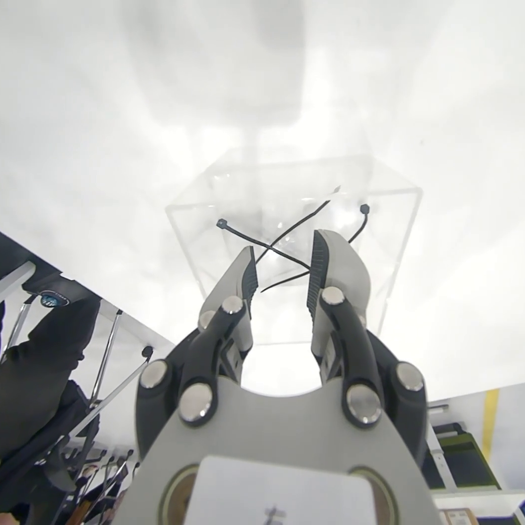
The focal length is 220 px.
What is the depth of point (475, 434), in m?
2.22
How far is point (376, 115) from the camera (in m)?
0.10
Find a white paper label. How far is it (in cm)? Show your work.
Pixel: (231, 491)
Edges: (193, 490), (371, 490)
Apparent span = 371 - 193 = 178 px
Physical span ≈ 3.6 cm
Depth = focal length * physical span / apparent span = 220 * 3.6 / 178 = 4.4 cm
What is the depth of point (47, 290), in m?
0.58
